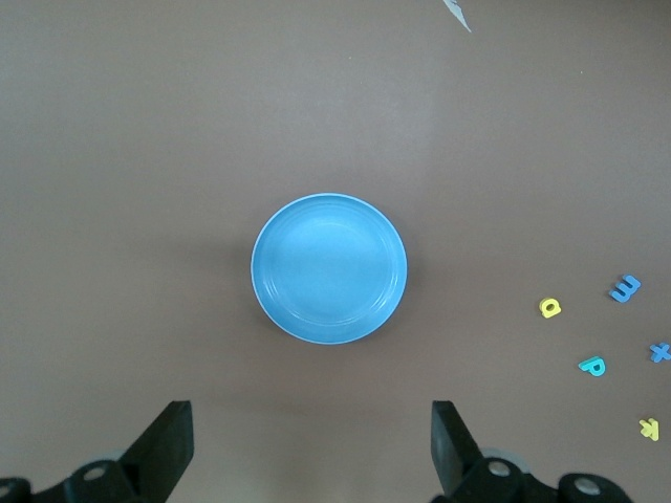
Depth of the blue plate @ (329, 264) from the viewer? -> 53.3 cm.
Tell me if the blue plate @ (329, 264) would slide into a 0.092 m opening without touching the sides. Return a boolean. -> False
